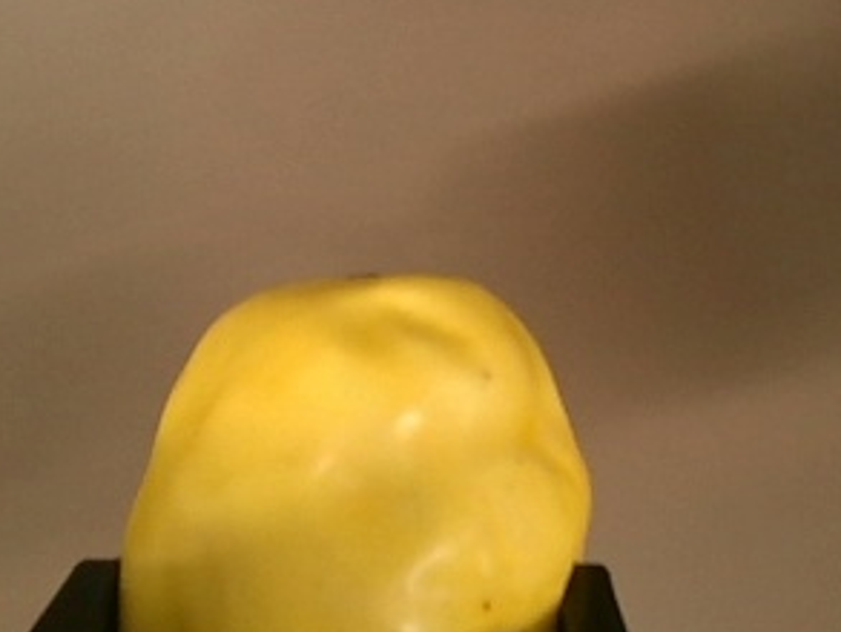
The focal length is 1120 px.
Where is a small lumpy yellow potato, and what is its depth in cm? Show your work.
Pixel: (351, 547)
Opposite edges: (121, 587), (564, 587)
Size in pixels = 564 − 121 = 443 px
Actual size ≈ 5.7 cm
Distance = focal length × actual size ÷ size in pixels = 1120 × 5.7 ÷ 443 = 14.4 cm
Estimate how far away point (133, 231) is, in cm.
30.7
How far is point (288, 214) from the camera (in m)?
0.301
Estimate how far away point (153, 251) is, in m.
0.308
